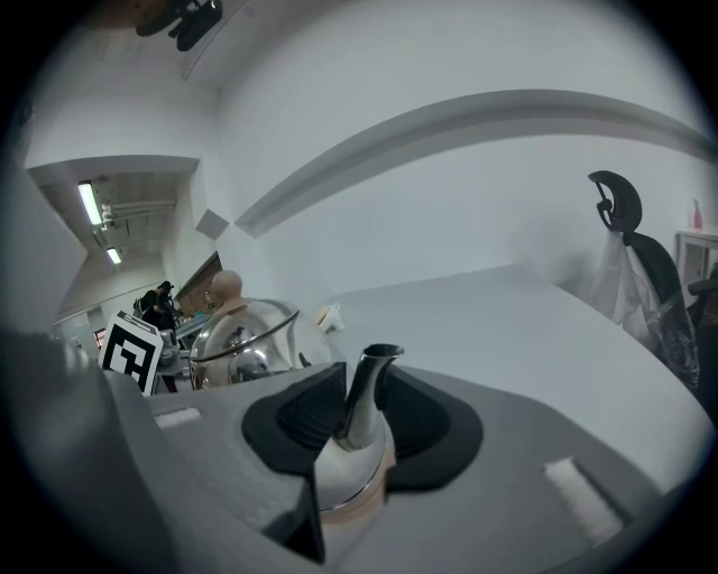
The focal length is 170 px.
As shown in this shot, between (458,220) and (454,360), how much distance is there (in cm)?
62.2

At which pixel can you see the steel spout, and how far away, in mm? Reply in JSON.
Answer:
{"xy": [365, 392], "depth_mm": 99}

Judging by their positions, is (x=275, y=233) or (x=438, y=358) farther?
(x=275, y=233)

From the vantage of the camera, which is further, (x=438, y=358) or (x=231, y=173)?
(x=231, y=173)

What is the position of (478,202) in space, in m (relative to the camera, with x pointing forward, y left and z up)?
(0.603, -0.487, 0.347)

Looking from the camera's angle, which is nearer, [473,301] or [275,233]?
[473,301]

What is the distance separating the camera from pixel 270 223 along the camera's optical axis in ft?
3.55

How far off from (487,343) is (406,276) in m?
0.58

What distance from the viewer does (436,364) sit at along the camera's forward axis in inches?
11.08

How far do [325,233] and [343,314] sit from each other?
0.51 m

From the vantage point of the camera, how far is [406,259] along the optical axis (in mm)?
811

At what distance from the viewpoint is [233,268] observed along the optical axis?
3.660 feet

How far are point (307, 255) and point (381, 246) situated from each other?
0.49m

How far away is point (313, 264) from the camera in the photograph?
1.04m

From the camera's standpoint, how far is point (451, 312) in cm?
43.8

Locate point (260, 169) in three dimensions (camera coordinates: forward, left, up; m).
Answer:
(0.805, 0.611, 0.677)

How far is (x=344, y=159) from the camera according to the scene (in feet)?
2.44

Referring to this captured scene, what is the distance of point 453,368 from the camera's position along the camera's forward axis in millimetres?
259
